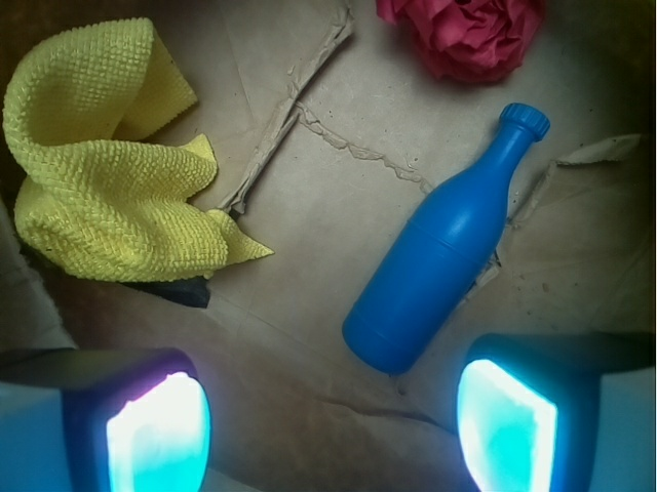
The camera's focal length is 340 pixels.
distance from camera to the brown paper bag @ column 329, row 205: 6 inches.
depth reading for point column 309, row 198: 6 inches.
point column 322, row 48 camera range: 5 inches.
